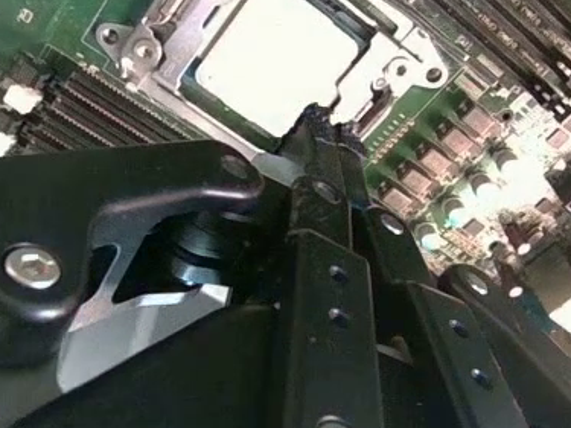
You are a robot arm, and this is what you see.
Of the surface at x=241, y=5 and the surface at x=542, y=395, the one nearer the lens is the surface at x=542, y=395.
Of the surface at x=445, y=54 and the surface at x=568, y=334, the one nearer the lens is the surface at x=445, y=54.
Of the surface at x=58, y=277 and the surface at x=311, y=124, the one nearer the lens is the surface at x=58, y=277.
From the lens, the surface at x=302, y=5 is about 18 centimeters away.
Straight-line distance, the surface at x=542, y=395 to the surface at x=568, y=334: 17 centimeters.
